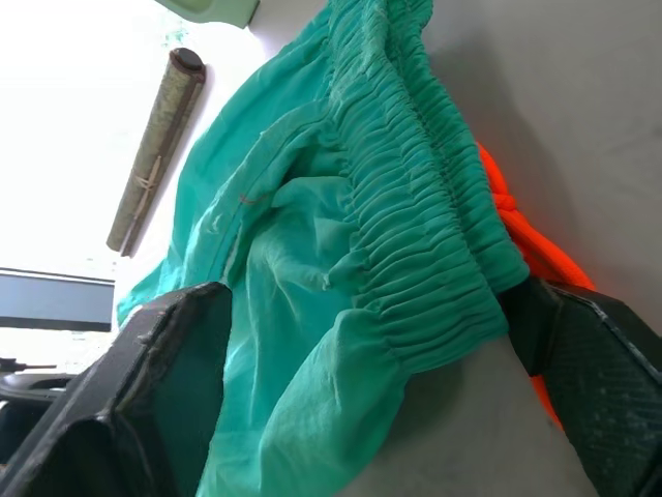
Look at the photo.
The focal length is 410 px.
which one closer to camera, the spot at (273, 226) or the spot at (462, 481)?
The spot at (462, 481) is closest.

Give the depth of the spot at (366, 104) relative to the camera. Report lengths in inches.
Its depth is about 4.3 in.

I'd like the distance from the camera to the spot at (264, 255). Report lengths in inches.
Approximately 5.7 in.

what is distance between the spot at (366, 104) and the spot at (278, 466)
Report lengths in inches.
Straight line: 3.9 in.

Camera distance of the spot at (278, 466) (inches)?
4.1 in or so.

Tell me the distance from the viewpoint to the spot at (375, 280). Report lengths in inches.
Maybe 3.6 in.

